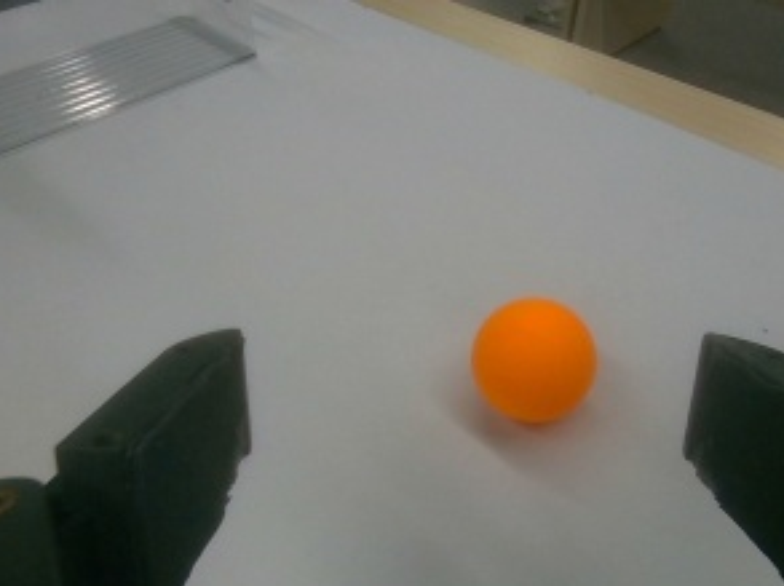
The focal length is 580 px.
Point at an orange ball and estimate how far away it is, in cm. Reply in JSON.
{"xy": [533, 346], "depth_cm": 17.9}
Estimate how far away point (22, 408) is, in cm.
20.6
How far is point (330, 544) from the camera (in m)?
0.175
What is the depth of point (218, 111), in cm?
34.1
